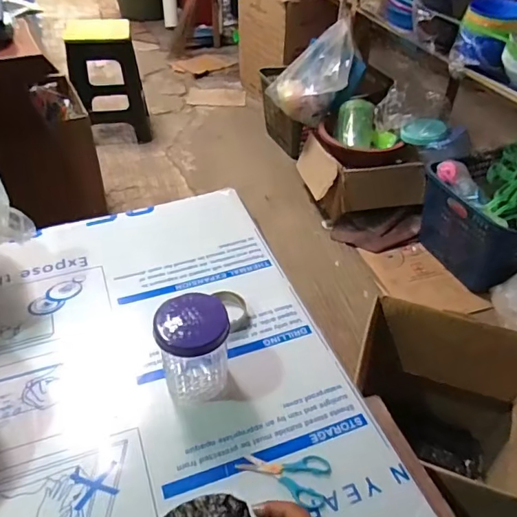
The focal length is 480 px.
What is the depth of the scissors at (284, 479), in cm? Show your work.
Edges: (244, 457), (325, 504)
Real span across the view ≈ 12.6 cm
Span in pixels = √((325 − 244)² + (504 − 457)²) = 94 px
Depth = focal length × real span ÷ span in pixels = 480 × 12.6 ÷ 94 = 64.3 cm
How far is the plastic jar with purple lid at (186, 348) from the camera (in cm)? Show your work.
Edges: (192, 292), (192, 402)
Real span across the view ≈ 16.4 cm
Span in pixels = 402 − 292 = 110 px
Depth = focal length × real span ÷ span in pixels = 480 × 16.4 ÷ 110 = 71.6 cm
